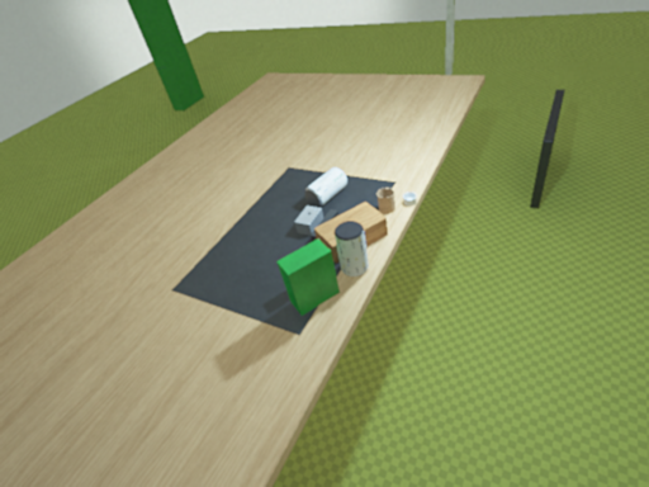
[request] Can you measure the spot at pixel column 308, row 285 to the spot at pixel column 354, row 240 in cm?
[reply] Approx. 13.8 cm.
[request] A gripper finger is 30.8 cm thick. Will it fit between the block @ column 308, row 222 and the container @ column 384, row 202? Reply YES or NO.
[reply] NO.
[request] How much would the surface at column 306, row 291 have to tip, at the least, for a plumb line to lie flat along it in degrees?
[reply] Approx. 0°.
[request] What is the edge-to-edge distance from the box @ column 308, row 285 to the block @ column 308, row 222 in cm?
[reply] Approx. 17.4 cm.
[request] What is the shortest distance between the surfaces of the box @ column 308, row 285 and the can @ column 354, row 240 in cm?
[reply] Approx. 3.9 cm.
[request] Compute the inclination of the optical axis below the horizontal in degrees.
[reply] Approx. 41°.
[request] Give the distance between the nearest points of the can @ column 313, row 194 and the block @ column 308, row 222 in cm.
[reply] Approx. 3.4 cm.
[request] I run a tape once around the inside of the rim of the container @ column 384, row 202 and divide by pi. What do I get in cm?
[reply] Approx. 4.3 cm.
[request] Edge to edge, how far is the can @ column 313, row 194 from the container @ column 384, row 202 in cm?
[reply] Approx. 13.3 cm.
